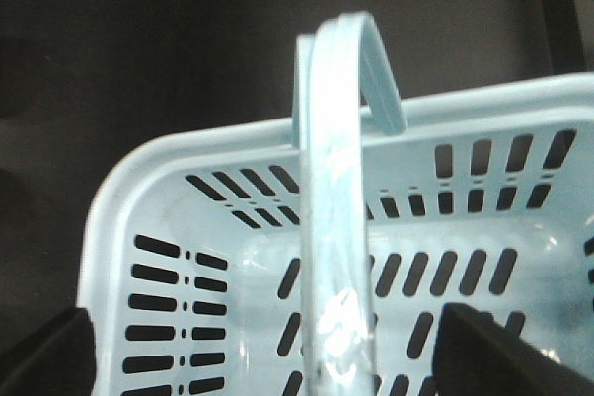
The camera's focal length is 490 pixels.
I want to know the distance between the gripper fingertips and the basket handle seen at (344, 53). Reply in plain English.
Straight-line range from the fingertips to the basket handle seen at (344, 53): 71 millimeters.

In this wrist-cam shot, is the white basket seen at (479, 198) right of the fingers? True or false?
true

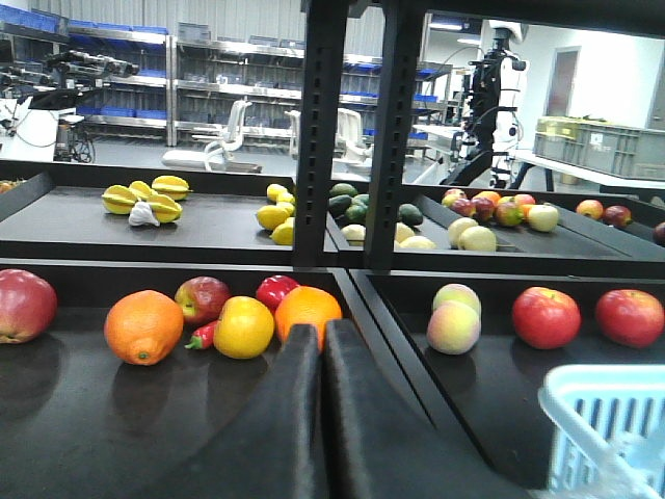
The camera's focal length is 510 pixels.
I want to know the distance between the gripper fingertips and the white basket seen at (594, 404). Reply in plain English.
Straight-line range from the fingertips to the white basket seen at (594, 404): 422 millimeters.

